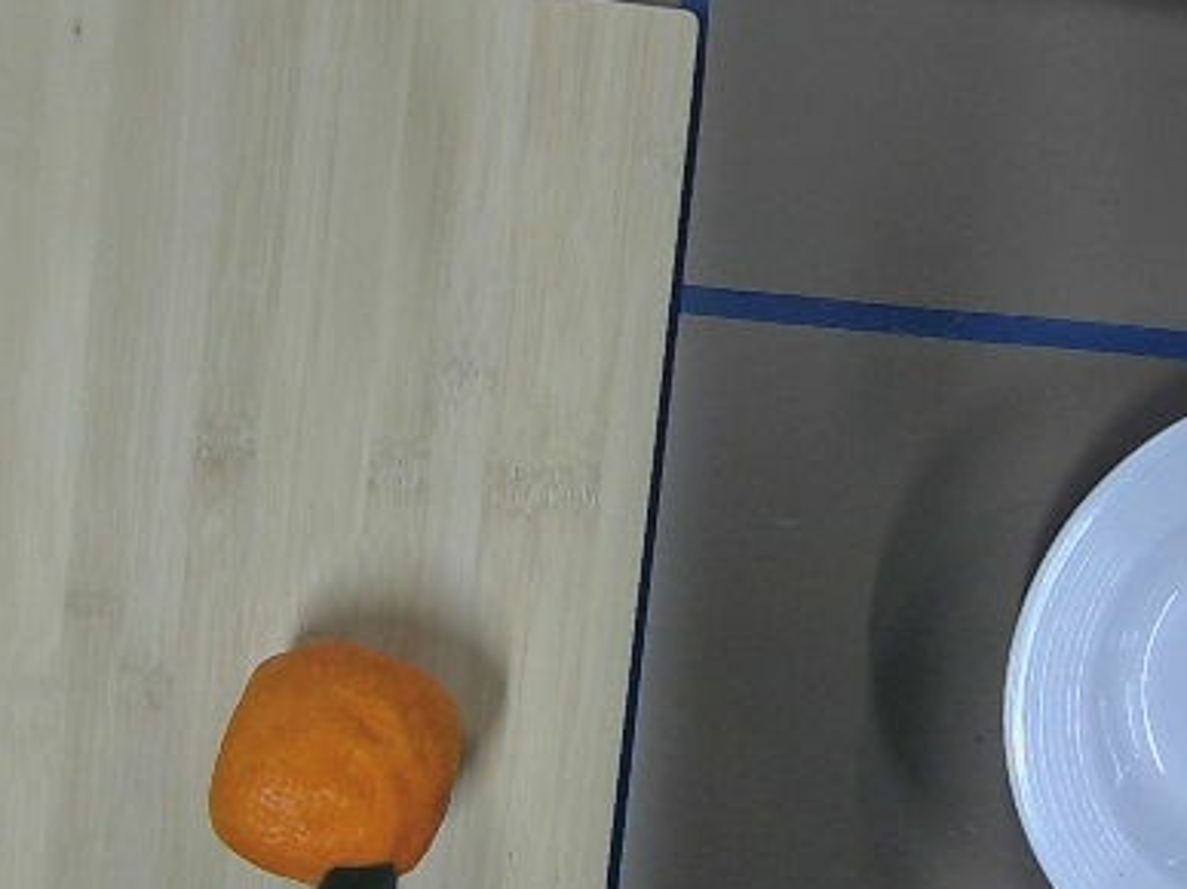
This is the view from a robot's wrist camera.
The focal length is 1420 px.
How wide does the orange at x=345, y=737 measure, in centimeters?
6.9
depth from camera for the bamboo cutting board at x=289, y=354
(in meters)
0.472
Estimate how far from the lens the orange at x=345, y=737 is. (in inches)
16.7
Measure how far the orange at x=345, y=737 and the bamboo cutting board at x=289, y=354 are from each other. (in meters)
0.129
